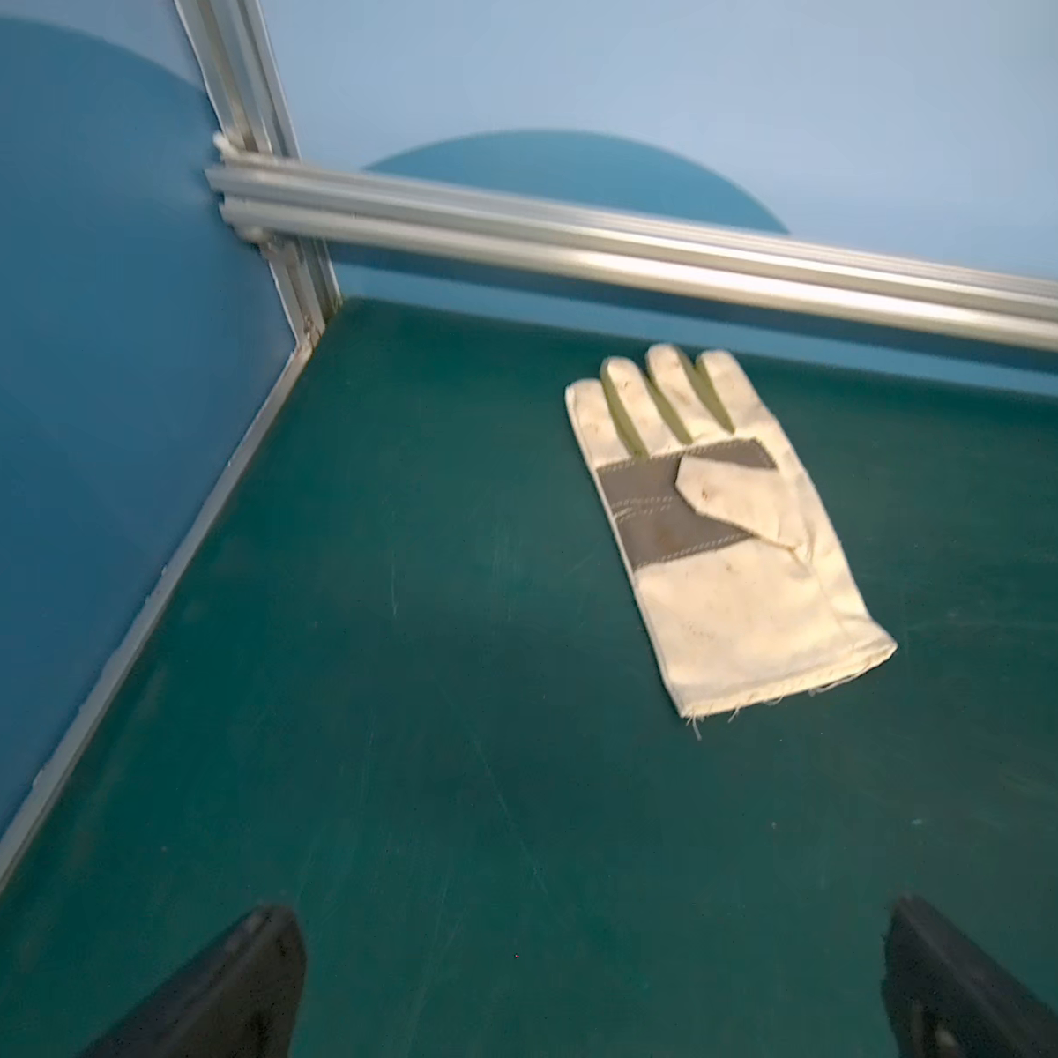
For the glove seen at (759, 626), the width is 12.7cm.
